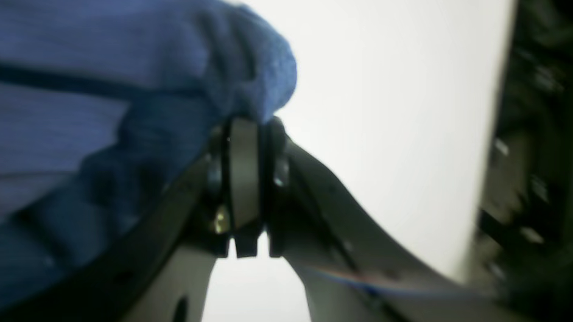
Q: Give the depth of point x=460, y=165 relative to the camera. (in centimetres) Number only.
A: 42.6
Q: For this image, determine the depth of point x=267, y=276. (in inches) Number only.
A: 9.0
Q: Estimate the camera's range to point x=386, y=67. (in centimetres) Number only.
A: 30.6
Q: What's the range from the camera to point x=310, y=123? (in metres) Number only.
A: 0.245
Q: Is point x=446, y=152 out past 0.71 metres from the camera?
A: no
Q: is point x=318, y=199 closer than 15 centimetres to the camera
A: yes
